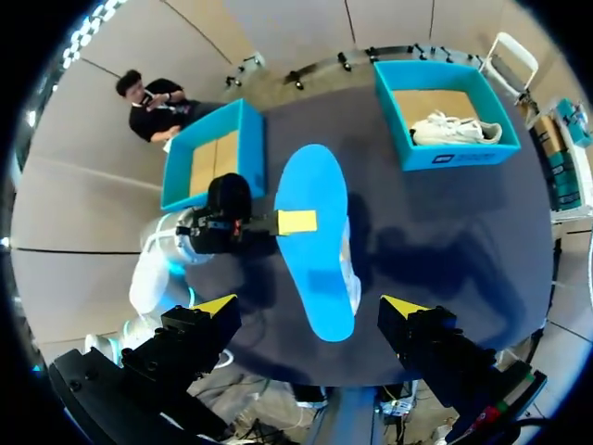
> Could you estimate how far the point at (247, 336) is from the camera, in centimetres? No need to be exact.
57 cm from the camera.
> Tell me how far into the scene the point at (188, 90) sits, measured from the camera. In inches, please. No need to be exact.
Maybe 53 in.
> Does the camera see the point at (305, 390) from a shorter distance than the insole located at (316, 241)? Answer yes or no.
no
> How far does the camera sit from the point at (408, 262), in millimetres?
About 458 mm.
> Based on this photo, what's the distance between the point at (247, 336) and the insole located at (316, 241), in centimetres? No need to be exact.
Estimated: 55 cm.
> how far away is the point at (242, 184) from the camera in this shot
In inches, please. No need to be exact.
I'd say 10 in.
